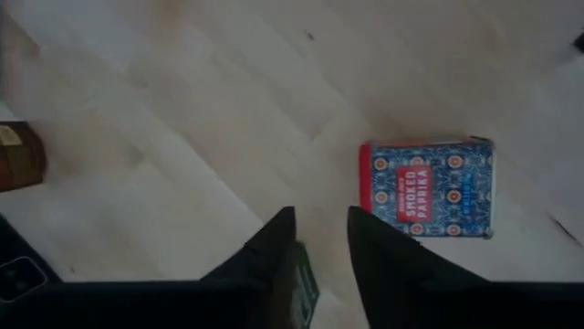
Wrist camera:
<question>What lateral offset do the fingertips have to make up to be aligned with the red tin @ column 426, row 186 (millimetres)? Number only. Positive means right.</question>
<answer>74</answer>
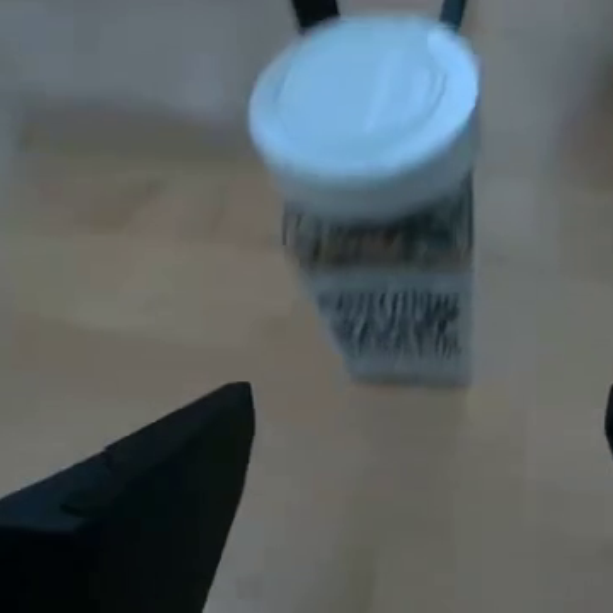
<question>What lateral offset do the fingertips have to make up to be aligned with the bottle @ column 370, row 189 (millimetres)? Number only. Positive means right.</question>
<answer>-12</answer>
